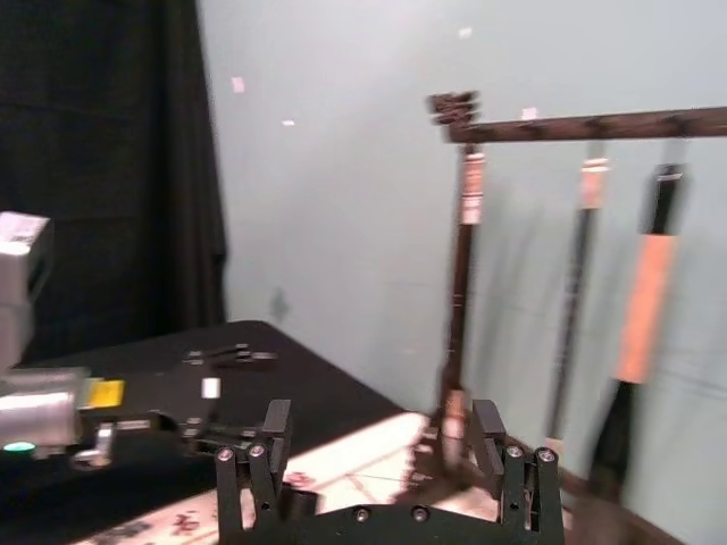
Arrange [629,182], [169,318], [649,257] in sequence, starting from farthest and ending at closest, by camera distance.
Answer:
[169,318]
[629,182]
[649,257]

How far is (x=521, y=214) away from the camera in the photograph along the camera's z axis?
437 millimetres

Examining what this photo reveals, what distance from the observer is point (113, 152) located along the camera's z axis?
33.56 inches

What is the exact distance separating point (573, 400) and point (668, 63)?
0.946 feet

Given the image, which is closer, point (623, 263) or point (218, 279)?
point (623, 263)

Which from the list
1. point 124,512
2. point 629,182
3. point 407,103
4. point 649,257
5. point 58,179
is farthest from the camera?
point 58,179

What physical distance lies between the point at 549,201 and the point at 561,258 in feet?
0.177

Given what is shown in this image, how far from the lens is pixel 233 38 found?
861 millimetres

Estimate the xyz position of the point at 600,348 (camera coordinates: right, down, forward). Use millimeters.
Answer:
(210, 66, 390)

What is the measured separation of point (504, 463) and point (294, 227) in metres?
0.671

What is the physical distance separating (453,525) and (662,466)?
1.170 ft

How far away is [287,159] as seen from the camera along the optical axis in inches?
30.01

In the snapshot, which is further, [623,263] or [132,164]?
[132,164]

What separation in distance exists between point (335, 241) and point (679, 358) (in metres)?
0.460

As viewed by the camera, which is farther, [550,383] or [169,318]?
[169,318]

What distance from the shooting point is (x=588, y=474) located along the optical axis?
269 millimetres

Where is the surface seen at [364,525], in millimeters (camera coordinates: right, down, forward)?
(1, 58, 102)

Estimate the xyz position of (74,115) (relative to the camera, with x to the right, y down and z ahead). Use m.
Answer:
(-0.515, -0.284, 0.797)

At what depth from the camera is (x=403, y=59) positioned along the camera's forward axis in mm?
532

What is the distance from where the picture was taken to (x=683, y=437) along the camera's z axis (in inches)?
13.68

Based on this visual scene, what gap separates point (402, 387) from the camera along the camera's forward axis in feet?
1.977

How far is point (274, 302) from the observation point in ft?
2.858

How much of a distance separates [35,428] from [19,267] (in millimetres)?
136
